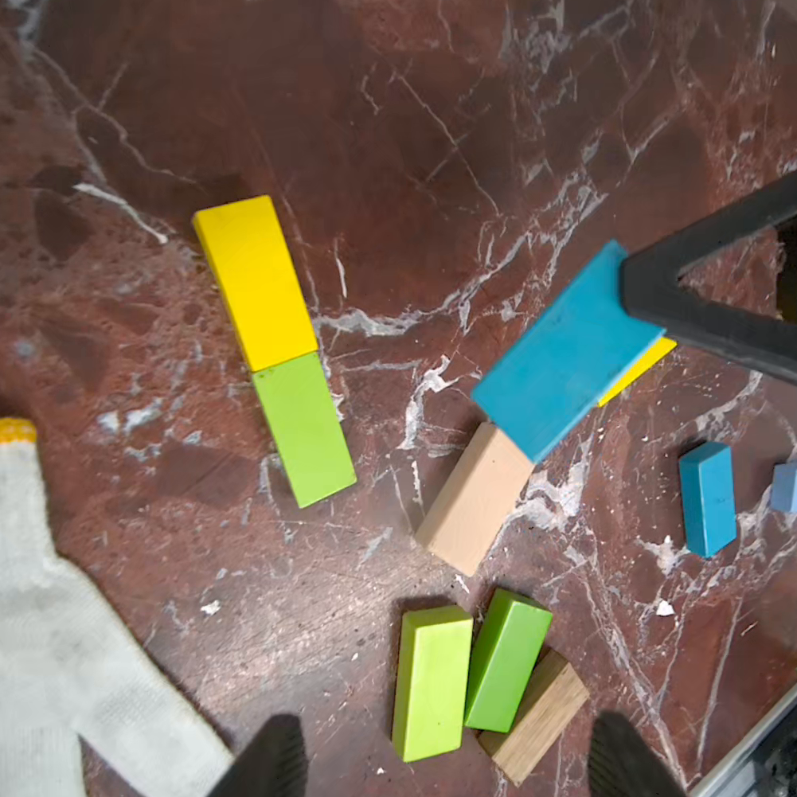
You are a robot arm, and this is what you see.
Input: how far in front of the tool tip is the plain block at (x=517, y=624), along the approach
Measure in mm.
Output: 129
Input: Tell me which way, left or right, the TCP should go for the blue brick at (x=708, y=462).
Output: right
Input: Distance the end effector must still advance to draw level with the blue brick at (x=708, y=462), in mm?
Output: 210
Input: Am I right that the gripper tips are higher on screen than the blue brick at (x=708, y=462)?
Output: no
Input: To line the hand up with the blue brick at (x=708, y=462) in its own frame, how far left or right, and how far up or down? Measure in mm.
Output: right by 152; down by 64
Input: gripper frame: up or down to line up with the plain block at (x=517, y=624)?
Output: down
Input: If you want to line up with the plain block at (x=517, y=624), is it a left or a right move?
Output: right
